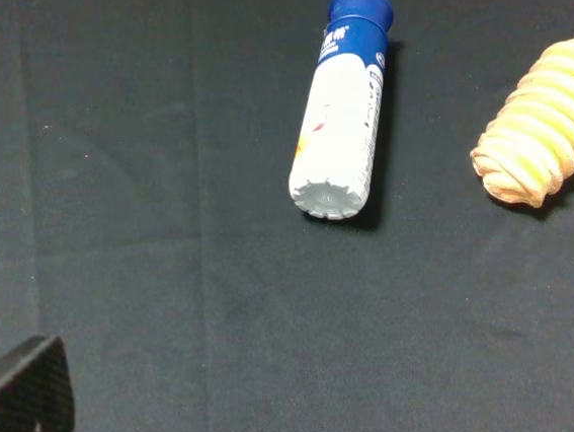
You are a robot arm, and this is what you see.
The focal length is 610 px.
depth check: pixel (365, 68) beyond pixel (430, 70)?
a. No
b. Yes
a. No
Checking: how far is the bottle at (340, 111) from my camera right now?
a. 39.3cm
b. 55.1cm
a. 39.3cm
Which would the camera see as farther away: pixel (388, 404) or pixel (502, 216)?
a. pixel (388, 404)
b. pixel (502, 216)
b. pixel (502, 216)
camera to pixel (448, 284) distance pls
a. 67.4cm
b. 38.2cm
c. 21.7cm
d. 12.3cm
b. 38.2cm
